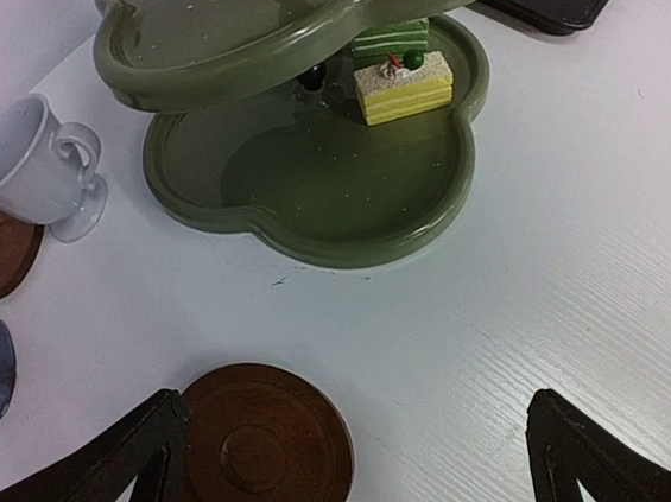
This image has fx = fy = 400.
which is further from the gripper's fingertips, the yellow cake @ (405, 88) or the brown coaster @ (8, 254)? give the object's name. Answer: brown coaster
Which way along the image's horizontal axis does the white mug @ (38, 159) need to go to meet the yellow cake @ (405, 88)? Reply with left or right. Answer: right
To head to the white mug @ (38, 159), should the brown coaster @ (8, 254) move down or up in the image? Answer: up
